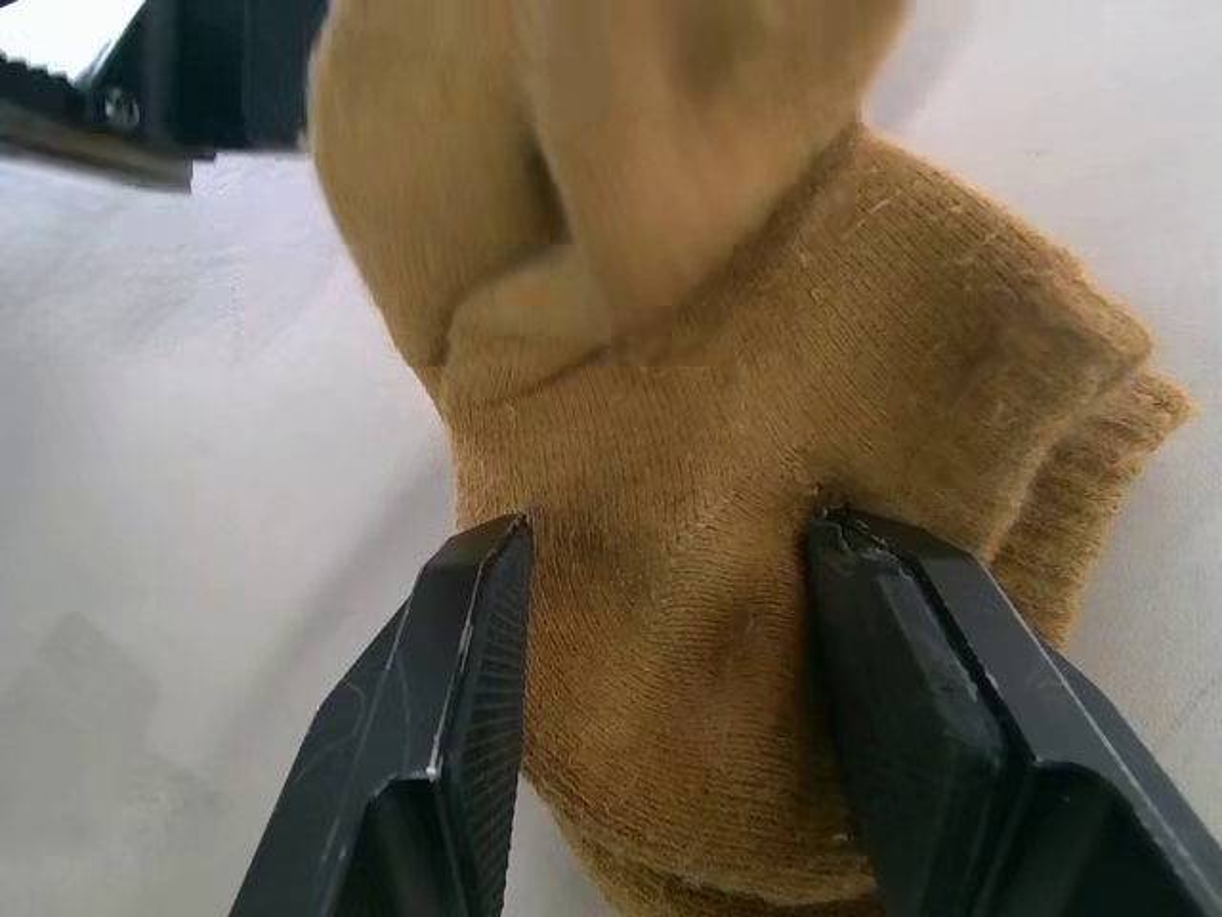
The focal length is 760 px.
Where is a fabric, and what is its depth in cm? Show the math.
Position in the image: (694, 316)
Edges: (459, 509), (1092, 288)
Size in the image = √((1092 - 459)² + (509 - 288)²) = 670 px
Real size ≈ 8.0 cm
Distance = focal length × real size / size in the image = 760 × 8.0 / 670 = 9.1 cm
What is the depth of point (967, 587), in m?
0.070
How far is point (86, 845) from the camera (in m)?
0.124
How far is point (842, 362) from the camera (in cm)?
9.2
